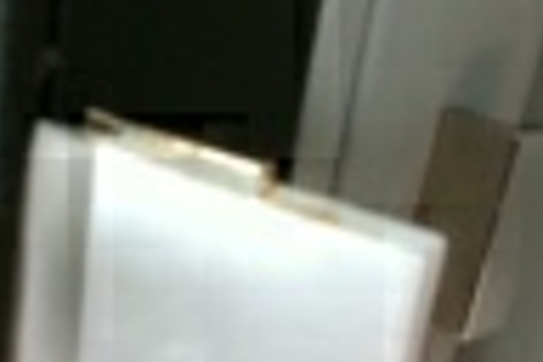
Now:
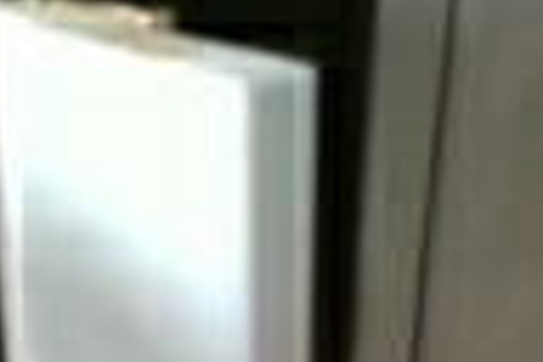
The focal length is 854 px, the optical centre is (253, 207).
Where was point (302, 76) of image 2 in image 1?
[438, 244]
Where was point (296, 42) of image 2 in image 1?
[248, 139]
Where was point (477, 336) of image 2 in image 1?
hidden
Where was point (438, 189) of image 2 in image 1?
hidden
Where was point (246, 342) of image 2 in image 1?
out of view
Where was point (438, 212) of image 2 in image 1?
hidden
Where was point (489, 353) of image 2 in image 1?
out of view
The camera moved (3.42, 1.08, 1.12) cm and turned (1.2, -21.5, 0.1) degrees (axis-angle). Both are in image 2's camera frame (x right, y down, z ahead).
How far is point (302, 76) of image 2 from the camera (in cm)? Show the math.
Same point in image 1: (438, 244)
Lens distortion: small
With the camera's turn undone = (438, 244) rotated by (-1.2, 21.5, -0.1) degrees = (824, 270)
Disparity in x = 824 − 302 = 522 px
Pixels from centre = 824 − 253 = 571 px
Depth = (focal length × move right − pixels from centre × move ahead) / disparity = (854 × 3.42 − 571 × 1.12) / 522 = (2920.68 − 639.52) / 522 = 2281.16 / 522 = 4.4 cm
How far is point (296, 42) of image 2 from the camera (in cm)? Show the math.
Same point in image 1: (248, 139)
Lens distortion: small
With the camera's turn undone = (248, 139) rotated by (-1.2, 21.5, -0.1) degrees = (583, 153)
Disparity in x = 583 − 296 = 287 px
Pixels from centre = 583 − 253 = 330 px
Depth = (focal length × move right − pixels from centre × move ahead) / disparity = (854 × 3.42 − 330 × 1.12) / 287 = (2920.68 − 369.6) / 287 = 2551.08 / 287 = 8.9 cm
